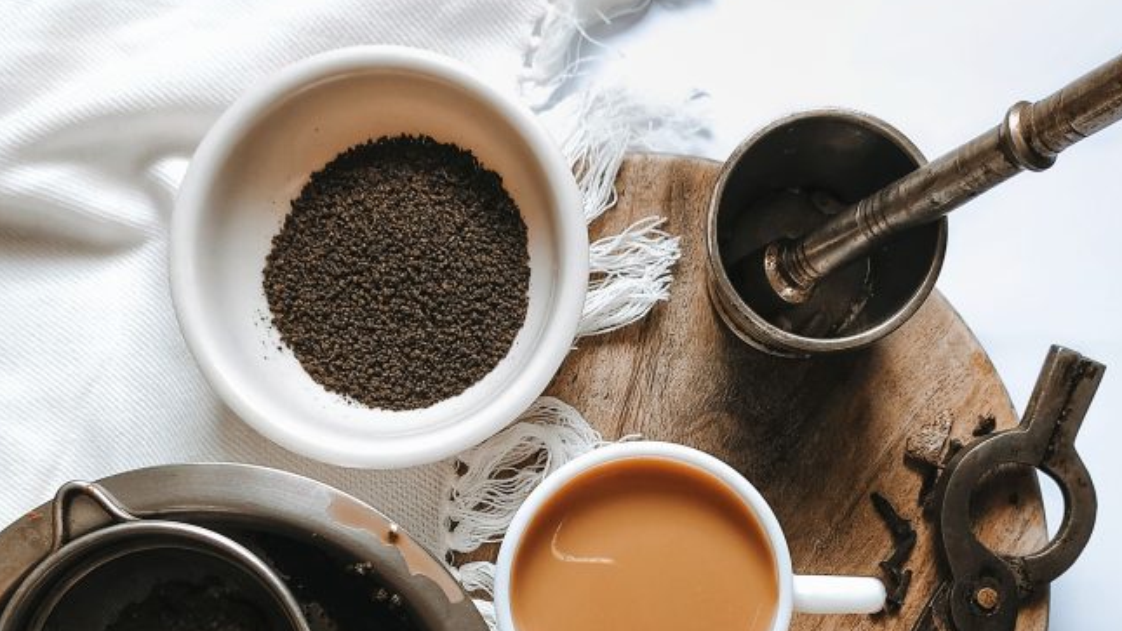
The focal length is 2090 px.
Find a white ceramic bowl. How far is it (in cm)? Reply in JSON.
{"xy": [277, 176], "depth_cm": 58.6}
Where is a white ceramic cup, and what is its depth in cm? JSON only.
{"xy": [783, 611], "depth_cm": 54.4}
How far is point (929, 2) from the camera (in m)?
0.623
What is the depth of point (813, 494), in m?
0.580
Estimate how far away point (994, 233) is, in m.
0.619
